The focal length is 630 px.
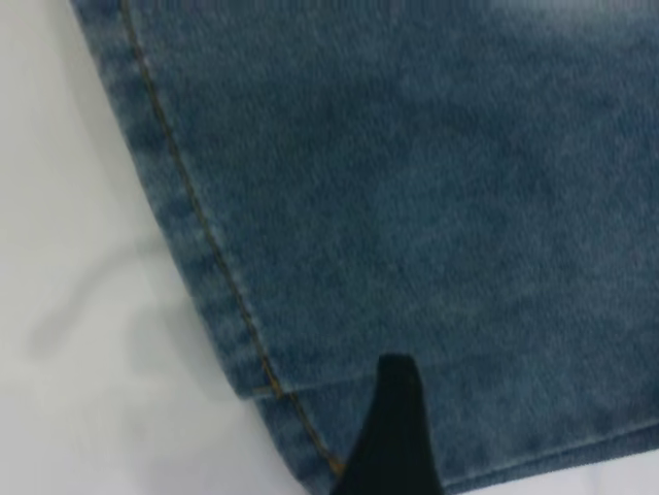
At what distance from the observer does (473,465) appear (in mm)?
211

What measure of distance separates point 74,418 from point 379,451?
152 millimetres

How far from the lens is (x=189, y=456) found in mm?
212

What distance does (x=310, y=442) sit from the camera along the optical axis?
8.29 inches

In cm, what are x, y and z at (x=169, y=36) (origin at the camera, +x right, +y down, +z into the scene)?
(-5.2, -6.8, 19.8)

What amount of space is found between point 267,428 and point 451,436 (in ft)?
0.202

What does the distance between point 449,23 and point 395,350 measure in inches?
4.24

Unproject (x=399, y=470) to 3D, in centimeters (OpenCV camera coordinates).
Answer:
(0.8, 2.9, 8.6)

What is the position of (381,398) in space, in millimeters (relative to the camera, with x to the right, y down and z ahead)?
(8, 24, 107)

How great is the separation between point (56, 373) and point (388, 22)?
157 millimetres

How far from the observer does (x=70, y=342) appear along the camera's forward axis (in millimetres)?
209

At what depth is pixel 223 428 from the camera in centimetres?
21.3

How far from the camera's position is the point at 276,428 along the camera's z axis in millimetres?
211

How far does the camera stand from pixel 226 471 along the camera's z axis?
0.698 ft

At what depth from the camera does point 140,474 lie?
211mm

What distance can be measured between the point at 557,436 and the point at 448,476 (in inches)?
1.54

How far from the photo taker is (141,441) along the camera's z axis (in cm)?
21.1
